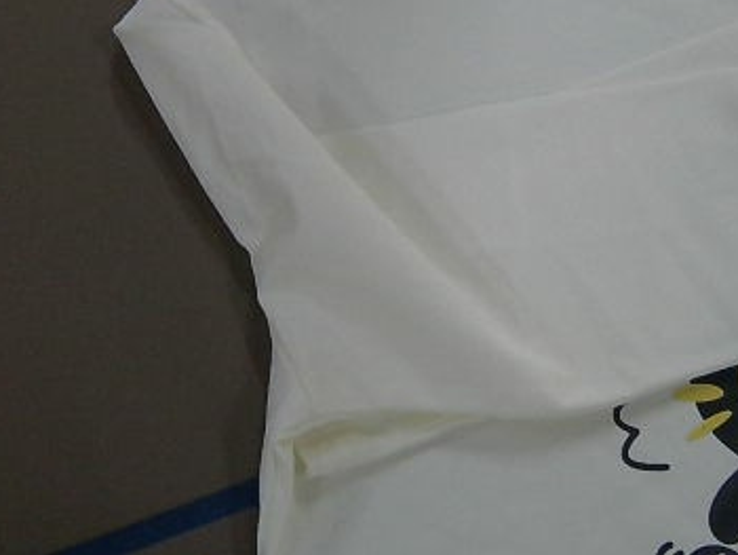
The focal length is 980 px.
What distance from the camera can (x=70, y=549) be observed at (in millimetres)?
372

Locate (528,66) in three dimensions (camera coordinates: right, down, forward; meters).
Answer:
(0.073, -0.097, 0.444)

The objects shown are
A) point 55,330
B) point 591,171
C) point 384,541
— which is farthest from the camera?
point 591,171

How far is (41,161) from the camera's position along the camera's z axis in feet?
1.394

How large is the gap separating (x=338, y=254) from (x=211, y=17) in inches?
5.09

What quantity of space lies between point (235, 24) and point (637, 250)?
0.207 m

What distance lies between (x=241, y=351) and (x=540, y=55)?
191 mm

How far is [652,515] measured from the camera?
0.376 metres

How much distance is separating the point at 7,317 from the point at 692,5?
1.101 feet

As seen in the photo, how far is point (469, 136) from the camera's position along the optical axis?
0.431 meters

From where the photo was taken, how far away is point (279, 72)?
0.441m

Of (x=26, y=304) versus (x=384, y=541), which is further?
(x=26, y=304)

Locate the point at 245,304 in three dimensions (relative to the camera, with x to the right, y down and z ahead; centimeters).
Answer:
(-4.9, 1.1, 40.7)

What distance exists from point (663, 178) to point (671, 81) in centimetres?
5.1

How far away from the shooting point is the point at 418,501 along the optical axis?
0.378 m

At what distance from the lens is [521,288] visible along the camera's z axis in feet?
1.338

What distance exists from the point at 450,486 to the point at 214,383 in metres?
0.100

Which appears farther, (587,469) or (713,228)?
(713,228)

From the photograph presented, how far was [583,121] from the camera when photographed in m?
0.434

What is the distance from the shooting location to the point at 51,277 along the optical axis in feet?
1.338

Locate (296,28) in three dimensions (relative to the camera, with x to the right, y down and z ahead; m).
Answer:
(-0.033, -0.114, 0.449)

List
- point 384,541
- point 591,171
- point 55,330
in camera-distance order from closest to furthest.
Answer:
point 384,541
point 55,330
point 591,171
